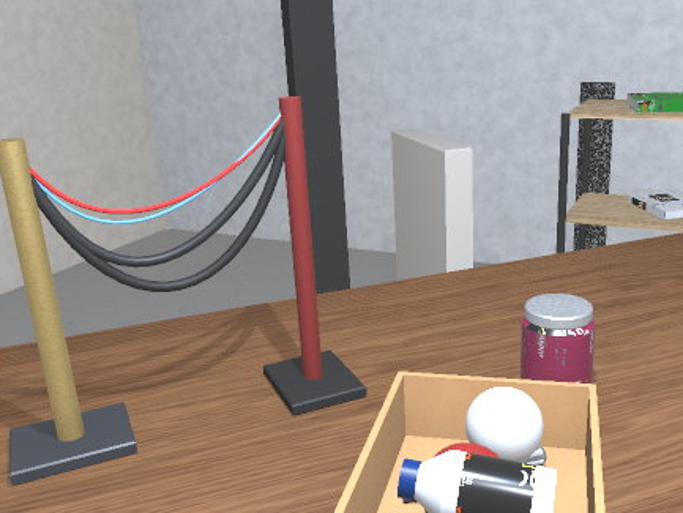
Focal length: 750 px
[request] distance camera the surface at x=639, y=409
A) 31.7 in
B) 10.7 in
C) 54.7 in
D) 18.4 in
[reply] A)
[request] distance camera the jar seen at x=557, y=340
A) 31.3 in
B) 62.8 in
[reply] A)
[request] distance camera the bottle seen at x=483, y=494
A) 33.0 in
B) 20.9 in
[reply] B)
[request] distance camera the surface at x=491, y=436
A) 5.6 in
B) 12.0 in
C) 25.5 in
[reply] C)
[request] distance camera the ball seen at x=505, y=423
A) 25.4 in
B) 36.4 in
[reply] A)
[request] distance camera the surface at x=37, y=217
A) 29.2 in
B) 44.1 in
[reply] A)
